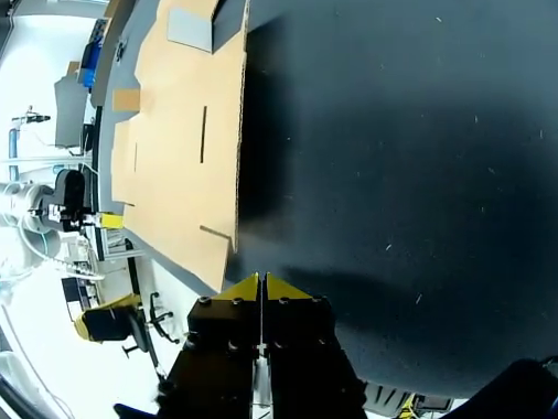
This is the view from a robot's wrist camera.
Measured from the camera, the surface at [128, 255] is 122.9 centimeters away.
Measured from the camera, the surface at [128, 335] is 200.6 centimeters away.
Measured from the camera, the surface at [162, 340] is 264.5 centimeters away.
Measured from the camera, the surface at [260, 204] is 13.0 centimeters away.
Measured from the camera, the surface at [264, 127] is 12.3 centimeters away.
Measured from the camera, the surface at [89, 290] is 221.1 centimeters away.
